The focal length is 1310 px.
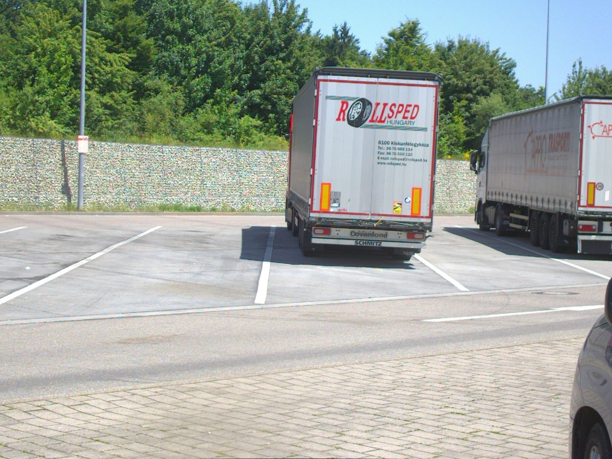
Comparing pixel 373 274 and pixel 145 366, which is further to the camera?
pixel 373 274

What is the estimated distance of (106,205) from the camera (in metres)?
48.9

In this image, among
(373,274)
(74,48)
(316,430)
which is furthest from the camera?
(74,48)

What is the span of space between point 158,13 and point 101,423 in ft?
165

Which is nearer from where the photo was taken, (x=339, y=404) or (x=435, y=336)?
(x=339, y=404)

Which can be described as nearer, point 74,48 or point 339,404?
point 339,404

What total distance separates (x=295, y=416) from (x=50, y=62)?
4441cm

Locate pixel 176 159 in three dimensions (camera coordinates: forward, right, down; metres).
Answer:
(51.81, -5.14, -2.75)

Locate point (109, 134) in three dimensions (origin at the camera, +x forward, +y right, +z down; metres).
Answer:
(51.93, -7.78, -3.74)

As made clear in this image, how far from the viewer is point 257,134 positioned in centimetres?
5790

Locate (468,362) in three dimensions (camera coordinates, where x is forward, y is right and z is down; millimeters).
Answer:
(11122, 1374, 1117)

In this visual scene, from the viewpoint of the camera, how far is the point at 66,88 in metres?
50.8

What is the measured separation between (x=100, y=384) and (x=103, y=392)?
0.54 meters

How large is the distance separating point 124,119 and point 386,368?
141ft

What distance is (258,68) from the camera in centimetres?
5971

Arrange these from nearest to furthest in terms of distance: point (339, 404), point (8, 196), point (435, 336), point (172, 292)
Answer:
point (339, 404), point (435, 336), point (172, 292), point (8, 196)

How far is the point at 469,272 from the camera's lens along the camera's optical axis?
26572mm

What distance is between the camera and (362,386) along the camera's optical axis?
9793 millimetres

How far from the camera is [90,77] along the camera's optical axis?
5249 centimetres

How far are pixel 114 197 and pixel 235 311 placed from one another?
106ft

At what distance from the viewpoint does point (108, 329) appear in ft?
49.0

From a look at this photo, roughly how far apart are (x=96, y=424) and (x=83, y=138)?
4183cm

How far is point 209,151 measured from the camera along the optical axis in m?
53.1
